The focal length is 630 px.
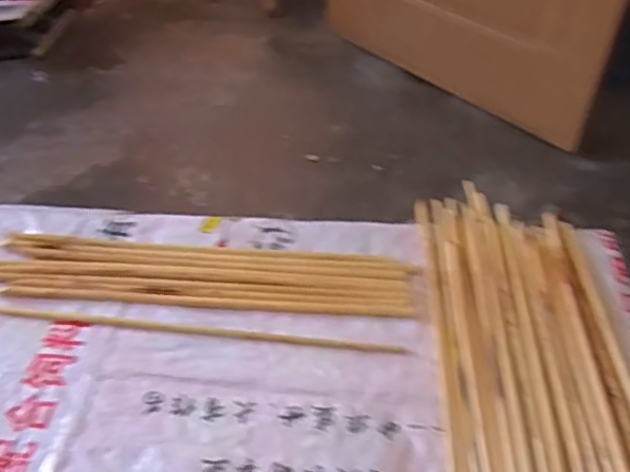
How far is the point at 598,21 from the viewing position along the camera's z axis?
1.099 m

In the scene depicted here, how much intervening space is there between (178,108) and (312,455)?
1015 millimetres

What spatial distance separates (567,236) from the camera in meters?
0.694

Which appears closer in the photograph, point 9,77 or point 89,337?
point 89,337

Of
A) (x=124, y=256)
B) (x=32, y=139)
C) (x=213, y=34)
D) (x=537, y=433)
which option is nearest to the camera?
(x=537, y=433)

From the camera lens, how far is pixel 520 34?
1242 mm

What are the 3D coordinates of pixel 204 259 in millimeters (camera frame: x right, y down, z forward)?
(-121, 26, 690)

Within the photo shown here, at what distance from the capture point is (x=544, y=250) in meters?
0.671

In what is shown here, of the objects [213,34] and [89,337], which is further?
[213,34]

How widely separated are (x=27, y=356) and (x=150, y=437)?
16.3cm

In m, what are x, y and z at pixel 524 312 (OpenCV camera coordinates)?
(0.203, 0.074, 0.612)

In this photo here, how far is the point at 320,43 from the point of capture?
1.577m

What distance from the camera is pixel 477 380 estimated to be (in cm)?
56.8

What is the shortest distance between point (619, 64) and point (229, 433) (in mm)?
1122

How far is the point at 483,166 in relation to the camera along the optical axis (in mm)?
1262

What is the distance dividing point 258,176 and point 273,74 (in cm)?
33.7

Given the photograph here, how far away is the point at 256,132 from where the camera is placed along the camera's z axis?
133.9 cm

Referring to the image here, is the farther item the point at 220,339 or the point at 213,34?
the point at 213,34

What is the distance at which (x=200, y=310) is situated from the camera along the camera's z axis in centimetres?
65.0

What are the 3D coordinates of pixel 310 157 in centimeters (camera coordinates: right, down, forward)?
(-0.9, -16.2, 129.3)

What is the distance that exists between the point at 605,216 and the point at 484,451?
734 millimetres

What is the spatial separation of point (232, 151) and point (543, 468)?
941 millimetres

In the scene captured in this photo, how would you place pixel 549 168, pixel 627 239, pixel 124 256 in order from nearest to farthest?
1. pixel 124 256
2. pixel 627 239
3. pixel 549 168
